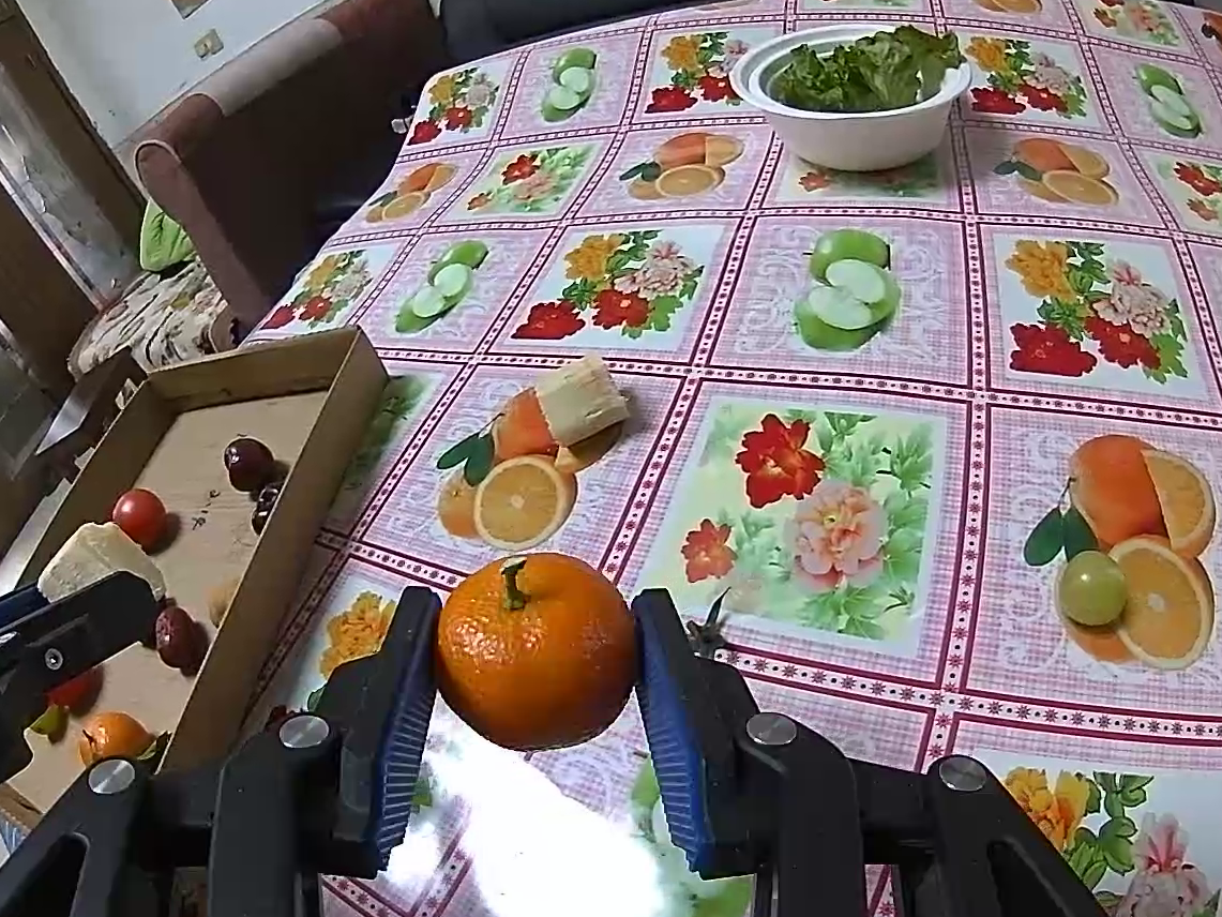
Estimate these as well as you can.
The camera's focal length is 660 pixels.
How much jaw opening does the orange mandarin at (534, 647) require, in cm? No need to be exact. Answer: About 3 cm.
